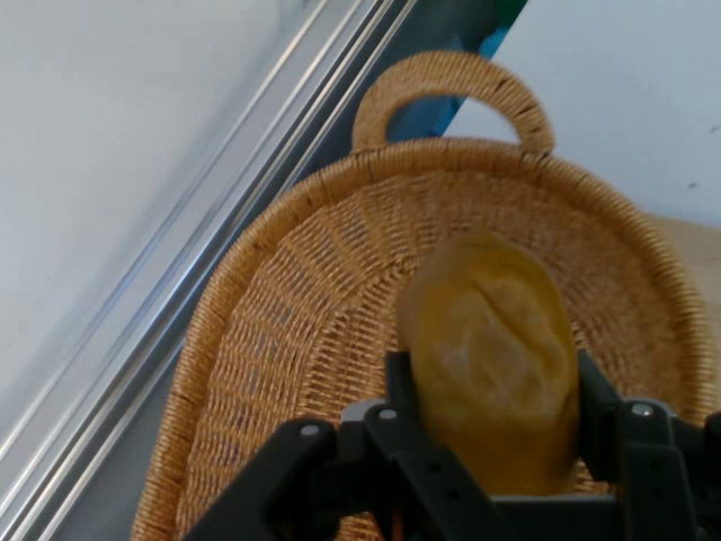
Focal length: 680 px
The Euclidean distance from the basket at <305, 337> to the pepper at <490, 361> measures 27.8 centimeters.
The basket at <305, 337> is at a depth of 42.3 centimeters.
The pepper at <490, 361> sits 15.3 centimeters from the camera.
Comparing the surface at <322, 156> with the surface at <694, 118>, the nearer to the camera is the surface at <694, 118>.
The distance from the camera to the surface at <466, 365> comes out to 15.3 centimeters.
Of the pair the surface at <516, 432> and the surface at <10, 72>, the one farther out is the surface at <10, 72>.
